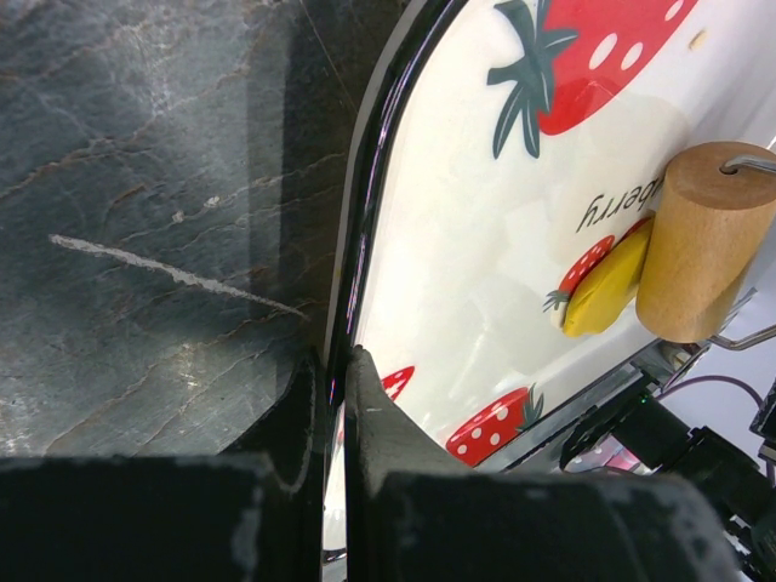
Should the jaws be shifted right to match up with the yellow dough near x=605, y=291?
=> yes
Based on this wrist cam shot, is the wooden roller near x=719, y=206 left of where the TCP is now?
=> no
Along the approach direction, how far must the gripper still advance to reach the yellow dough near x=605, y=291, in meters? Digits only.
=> 0.080
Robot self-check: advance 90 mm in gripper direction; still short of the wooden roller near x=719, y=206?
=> no
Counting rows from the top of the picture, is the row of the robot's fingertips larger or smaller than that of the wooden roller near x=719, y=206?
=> larger
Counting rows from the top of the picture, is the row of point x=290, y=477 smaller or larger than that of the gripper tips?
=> larger
